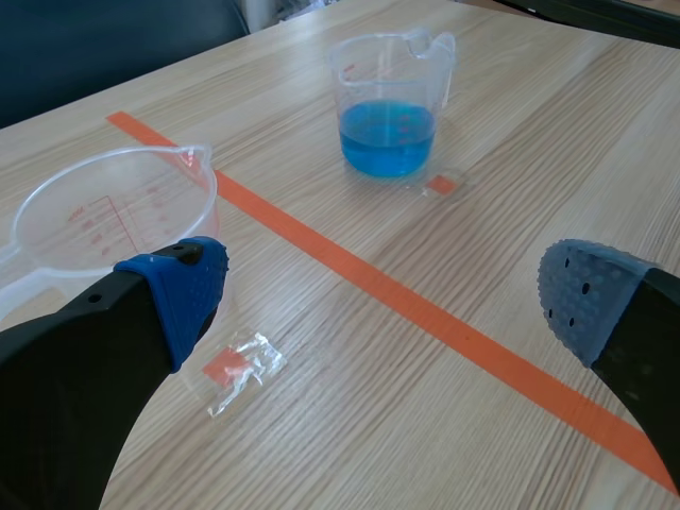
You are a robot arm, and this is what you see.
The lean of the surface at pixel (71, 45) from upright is 23 degrees.
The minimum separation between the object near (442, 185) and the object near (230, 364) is 197 millimeters.
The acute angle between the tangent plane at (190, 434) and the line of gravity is 90 degrees.
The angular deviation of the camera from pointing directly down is 44 degrees.
